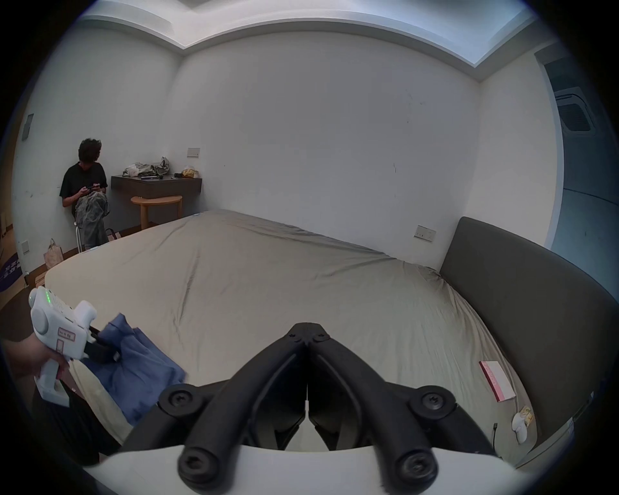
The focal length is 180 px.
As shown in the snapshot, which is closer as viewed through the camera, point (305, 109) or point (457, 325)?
point (457, 325)

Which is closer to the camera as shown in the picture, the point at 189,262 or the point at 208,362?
the point at 208,362

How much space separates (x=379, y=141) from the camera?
1121 mm

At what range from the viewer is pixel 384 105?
101.4cm

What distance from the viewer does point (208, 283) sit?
0.575 meters

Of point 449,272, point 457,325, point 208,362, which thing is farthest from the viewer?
point 449,272

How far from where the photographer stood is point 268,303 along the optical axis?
573mm

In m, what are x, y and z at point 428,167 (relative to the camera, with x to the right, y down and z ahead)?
(0.887, -0.597, 1.093)

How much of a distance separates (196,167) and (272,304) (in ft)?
5.333

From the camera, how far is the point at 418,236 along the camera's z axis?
1.267 meters

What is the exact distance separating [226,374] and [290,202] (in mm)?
1255

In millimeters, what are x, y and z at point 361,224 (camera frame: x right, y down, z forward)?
(389, -174, 1338)

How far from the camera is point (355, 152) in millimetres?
1183

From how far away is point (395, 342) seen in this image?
0.507m

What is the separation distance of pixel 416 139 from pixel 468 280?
1053mm

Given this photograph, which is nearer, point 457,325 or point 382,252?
point 457,325

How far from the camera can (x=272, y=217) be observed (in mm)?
1460

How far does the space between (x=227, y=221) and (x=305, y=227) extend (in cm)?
59.7

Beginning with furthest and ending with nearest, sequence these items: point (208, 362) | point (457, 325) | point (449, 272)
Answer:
point (449, 272), point (457, 325), point (208, 362)

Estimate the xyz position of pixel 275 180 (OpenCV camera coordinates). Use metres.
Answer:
(-0.269, -0.525, 1.360)

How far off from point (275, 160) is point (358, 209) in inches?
29.22

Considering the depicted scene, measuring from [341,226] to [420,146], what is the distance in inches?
34.64

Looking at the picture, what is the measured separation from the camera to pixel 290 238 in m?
1.187
